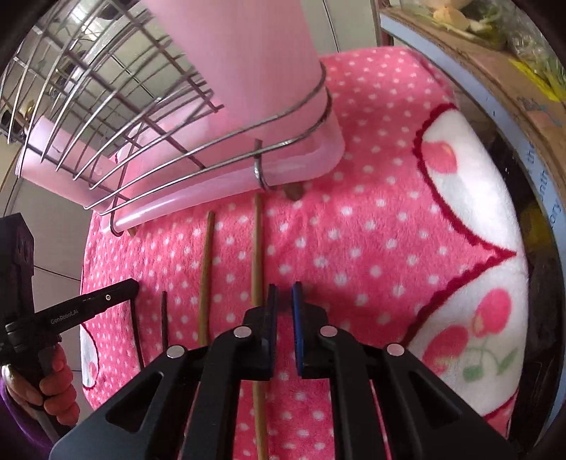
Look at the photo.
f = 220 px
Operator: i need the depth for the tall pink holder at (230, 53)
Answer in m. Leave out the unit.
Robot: 0.06
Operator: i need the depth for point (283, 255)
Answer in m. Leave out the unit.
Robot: 0.14
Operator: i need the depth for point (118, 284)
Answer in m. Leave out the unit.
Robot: 0.16
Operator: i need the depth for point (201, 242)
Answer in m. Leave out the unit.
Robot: 0.16
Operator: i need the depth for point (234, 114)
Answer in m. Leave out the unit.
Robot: 0.10
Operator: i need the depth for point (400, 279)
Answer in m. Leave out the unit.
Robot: 0.11
